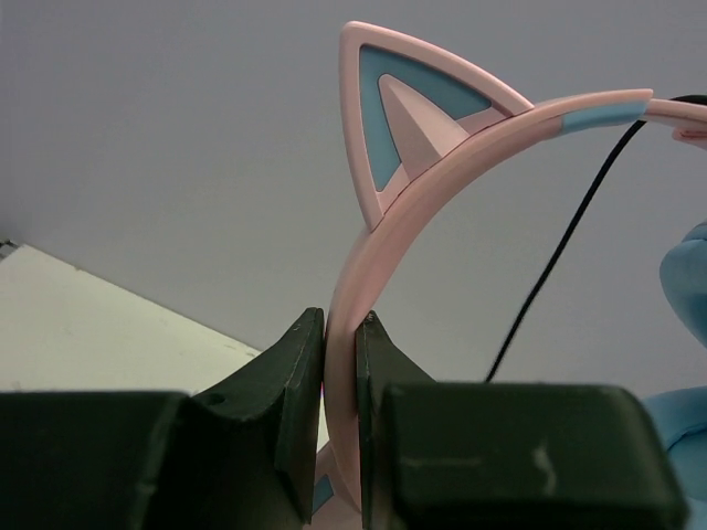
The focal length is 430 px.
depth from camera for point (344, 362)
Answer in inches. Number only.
5.0
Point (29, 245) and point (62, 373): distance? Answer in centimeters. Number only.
24.9
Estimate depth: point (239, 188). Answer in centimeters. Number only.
60.4
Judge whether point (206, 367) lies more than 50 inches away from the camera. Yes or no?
No.
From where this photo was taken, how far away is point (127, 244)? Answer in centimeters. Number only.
68.4
